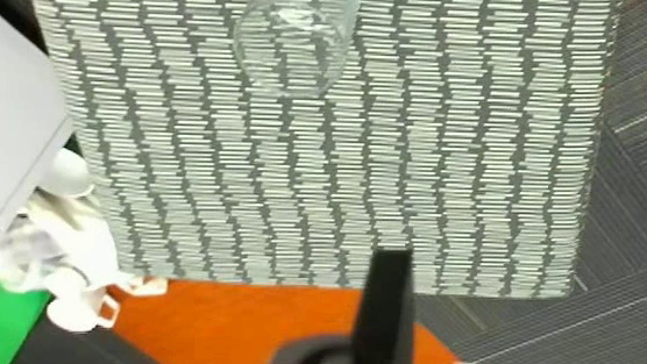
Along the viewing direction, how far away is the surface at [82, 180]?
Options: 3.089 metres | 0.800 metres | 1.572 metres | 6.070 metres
1.572 metres
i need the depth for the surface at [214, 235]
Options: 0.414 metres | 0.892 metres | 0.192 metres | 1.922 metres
0.892 metres
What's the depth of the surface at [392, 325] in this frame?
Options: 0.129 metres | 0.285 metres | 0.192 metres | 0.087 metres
0.129 metres
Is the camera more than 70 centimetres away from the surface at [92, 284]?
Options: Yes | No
Yes
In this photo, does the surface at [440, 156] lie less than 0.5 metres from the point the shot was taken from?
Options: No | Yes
No
